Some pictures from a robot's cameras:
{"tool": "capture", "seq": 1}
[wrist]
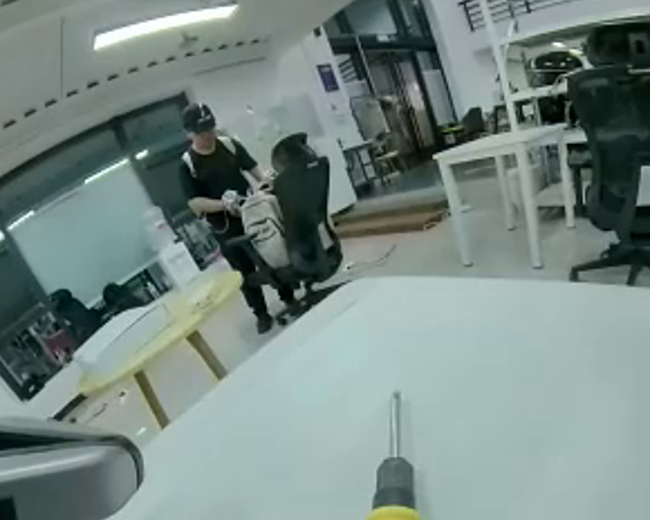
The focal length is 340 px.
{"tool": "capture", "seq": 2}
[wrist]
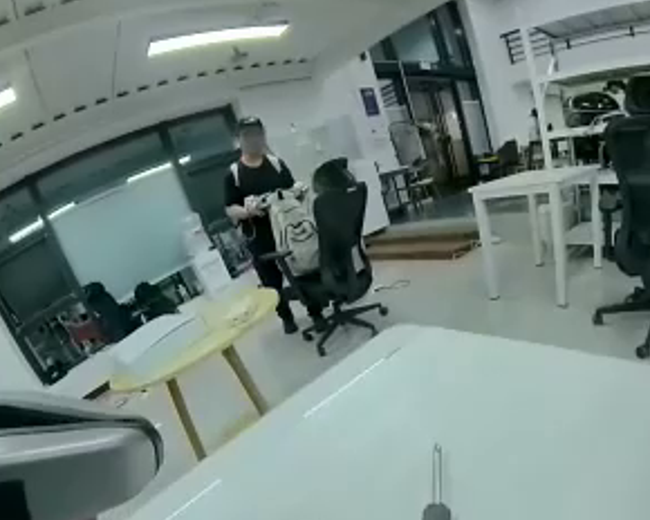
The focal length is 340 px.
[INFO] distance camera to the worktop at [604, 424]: 14 centimetres
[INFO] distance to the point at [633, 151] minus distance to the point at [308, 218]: -132 centimetres
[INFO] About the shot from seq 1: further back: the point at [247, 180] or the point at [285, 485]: the point at [247, 180]
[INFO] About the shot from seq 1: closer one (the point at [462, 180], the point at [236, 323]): the point at [236, 323]
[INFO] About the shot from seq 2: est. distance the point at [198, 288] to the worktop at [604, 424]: 488 centimetres
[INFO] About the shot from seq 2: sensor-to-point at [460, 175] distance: 589 centimetres
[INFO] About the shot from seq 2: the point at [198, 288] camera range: 464 centimetres
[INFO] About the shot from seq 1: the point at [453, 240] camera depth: 280 centimetres
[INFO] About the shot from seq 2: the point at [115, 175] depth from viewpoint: 431 centimetres
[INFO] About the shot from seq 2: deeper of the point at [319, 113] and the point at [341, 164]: the point at [319, 113]
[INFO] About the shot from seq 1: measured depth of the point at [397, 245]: 327 centimetres
